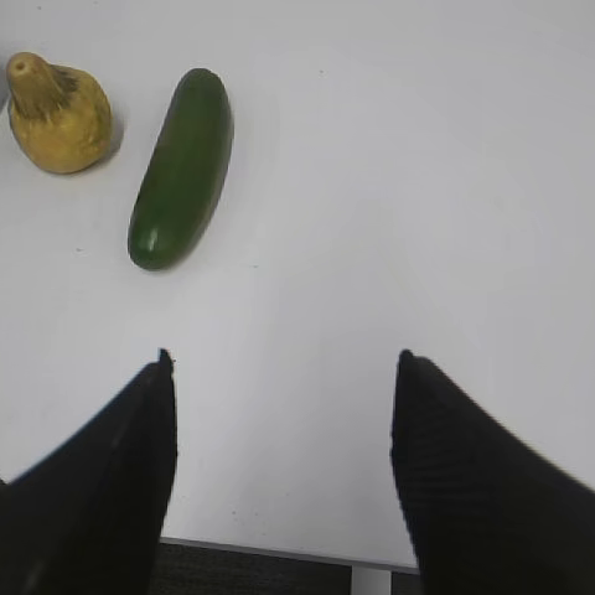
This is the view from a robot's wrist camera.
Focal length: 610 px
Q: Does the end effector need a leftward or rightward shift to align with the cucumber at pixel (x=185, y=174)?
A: left
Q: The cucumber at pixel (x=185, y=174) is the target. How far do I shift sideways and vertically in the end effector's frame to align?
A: left 2.4 inches, then down 1.2 inches
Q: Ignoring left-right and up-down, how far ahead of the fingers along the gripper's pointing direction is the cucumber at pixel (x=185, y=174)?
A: 11.4 inches
